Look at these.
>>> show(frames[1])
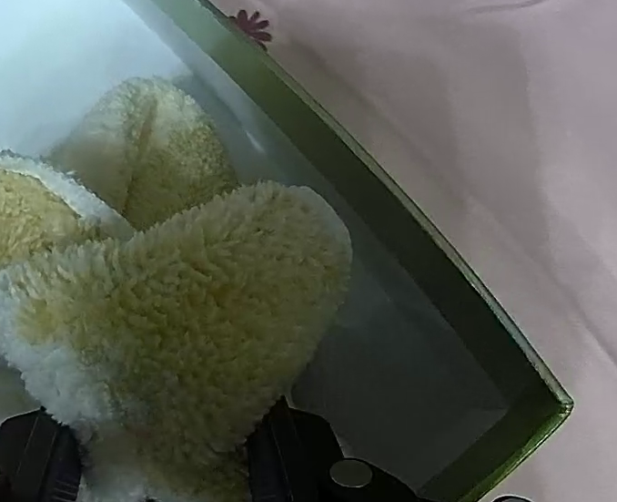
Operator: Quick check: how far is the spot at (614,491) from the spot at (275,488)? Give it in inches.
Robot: 5.4
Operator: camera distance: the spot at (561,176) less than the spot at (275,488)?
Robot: No
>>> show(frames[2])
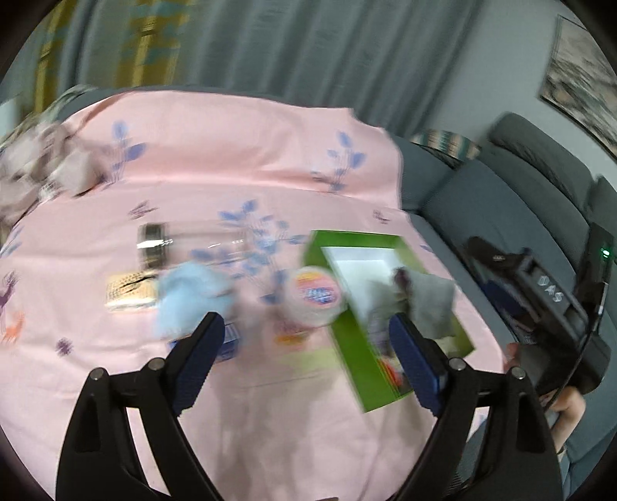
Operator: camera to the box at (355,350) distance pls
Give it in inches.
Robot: 10.6
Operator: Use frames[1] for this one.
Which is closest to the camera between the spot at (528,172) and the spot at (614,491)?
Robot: spot at (614,491)
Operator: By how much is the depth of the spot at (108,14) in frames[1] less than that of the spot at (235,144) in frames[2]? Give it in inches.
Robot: 11.5
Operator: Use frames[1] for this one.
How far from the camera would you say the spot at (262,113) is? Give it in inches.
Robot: 7.0
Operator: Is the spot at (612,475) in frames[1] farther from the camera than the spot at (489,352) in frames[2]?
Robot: No
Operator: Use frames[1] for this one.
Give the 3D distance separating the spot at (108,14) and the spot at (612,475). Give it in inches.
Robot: 10.2
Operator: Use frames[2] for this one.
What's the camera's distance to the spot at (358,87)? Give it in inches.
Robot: 36.5
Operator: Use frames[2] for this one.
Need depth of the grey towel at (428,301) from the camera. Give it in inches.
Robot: 11.4
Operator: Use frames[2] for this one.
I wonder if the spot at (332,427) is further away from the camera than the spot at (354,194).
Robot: No
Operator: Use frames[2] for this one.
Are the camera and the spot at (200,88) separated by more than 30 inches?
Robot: No
